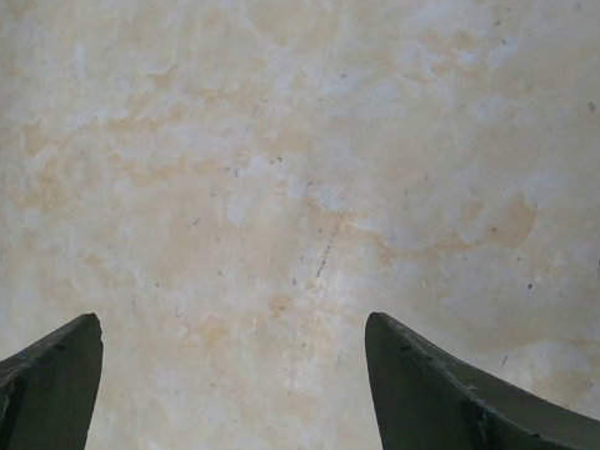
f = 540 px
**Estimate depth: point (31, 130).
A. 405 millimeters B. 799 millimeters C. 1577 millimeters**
A. 405 millimeters

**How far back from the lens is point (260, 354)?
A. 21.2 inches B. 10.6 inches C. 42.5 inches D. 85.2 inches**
B. 10.6 inches

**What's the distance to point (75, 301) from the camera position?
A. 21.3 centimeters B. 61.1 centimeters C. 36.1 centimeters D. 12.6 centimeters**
C. 36.1 centimeters

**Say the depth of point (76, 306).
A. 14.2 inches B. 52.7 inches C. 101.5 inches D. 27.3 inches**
A. 14.2 inches

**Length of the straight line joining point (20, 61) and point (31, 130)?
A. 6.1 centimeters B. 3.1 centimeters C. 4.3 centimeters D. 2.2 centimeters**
A. 6.1 centimeters

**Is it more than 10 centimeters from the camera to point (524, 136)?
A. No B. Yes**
B. Yes

